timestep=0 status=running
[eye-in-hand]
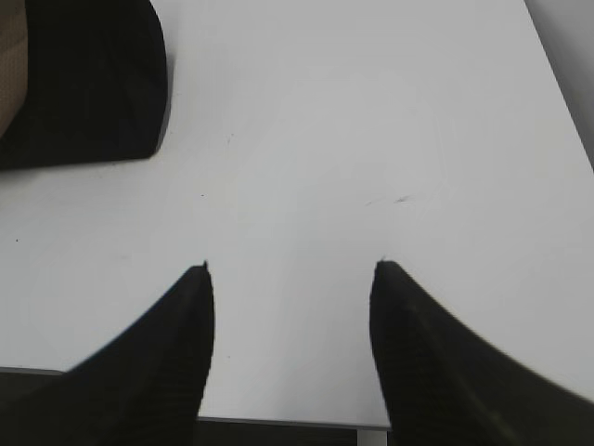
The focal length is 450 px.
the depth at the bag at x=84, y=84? Approximately 35.6cm
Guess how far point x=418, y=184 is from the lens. Approximately 38.4cm
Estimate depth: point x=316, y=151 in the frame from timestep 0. Approximately 40.5cm
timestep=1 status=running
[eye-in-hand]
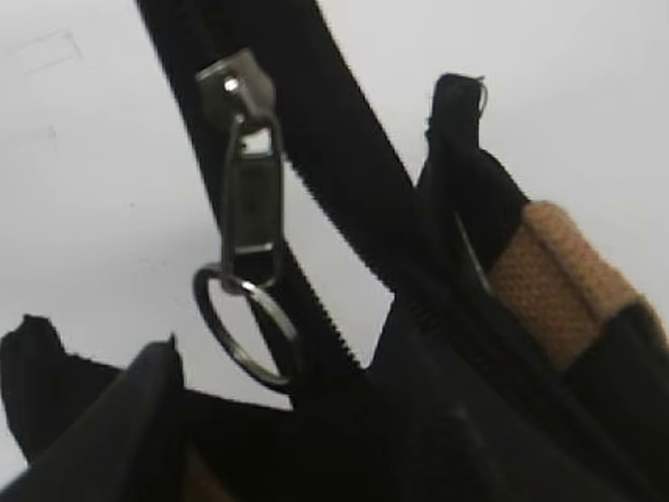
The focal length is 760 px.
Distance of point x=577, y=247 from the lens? Approximately 13.8cm
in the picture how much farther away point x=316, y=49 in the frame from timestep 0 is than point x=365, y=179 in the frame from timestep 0 Approximately 8.6cm
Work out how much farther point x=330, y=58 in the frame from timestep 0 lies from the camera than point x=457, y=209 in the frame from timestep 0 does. Approximately 9.6cm
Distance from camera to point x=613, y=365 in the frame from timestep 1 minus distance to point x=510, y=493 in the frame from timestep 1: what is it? Approximately 5.3cm
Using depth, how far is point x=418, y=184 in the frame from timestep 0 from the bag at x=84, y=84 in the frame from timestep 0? Approximately 27.9cm
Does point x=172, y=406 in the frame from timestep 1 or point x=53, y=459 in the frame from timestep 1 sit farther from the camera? Point x=172, y=406 in the frame from timestep 1
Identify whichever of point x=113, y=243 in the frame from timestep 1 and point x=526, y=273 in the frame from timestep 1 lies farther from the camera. Point x=113, y=243 in the frame from timestep 1
